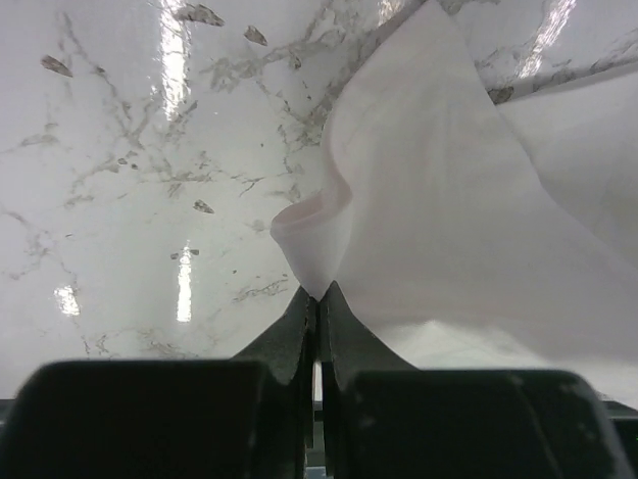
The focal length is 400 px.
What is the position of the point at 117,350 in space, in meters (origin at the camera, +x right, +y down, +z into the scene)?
(-0.146, 0.081, 0.289)

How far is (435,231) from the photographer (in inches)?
7.98

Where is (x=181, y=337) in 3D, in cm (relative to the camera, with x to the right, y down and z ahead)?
(-9.8, 7.0, 28.6)

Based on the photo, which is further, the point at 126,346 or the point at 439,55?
the point at 126,346

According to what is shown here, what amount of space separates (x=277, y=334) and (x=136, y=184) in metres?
0.14

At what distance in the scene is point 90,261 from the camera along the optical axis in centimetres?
22.9

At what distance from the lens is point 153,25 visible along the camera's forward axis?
15.1 centimetres

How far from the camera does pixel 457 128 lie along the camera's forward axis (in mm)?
182

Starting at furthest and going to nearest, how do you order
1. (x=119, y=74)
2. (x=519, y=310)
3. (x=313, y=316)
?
1. (x=519, y=310)
2. (x=119, y=74)
3. (x=313, y=316)

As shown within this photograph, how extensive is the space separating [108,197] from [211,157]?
0.06 metres

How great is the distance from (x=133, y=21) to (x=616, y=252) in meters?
0.27

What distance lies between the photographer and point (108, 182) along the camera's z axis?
19.5cm

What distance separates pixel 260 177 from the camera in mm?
201

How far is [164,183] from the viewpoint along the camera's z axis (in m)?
0.20

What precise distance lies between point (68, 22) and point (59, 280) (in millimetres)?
150

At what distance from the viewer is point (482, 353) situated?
0.725ft

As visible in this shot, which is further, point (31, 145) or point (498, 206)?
point (498, 206)

